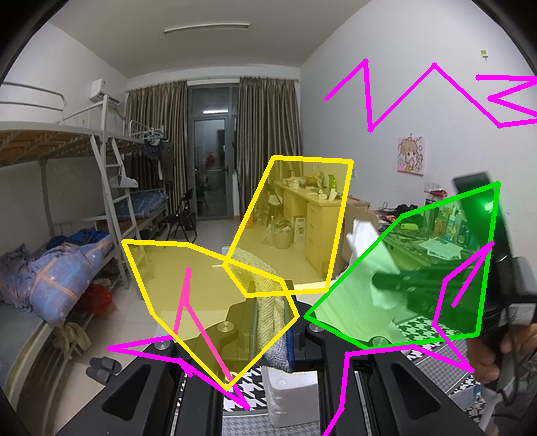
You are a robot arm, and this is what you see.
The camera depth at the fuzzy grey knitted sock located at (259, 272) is 0.11 meters.
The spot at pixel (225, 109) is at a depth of 3.31 meters.
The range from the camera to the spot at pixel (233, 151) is 3.59 meters.
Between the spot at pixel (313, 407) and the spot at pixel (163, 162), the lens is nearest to the spot at pixel (313, 407).
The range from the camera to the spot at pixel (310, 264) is 2.28 meters.
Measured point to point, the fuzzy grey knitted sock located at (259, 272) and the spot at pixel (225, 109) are 4.05 meters apart.
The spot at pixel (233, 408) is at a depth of 0.24 meters.
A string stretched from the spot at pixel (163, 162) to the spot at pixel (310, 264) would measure 2.68 meters.
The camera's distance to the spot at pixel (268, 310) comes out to 0.09 meters.
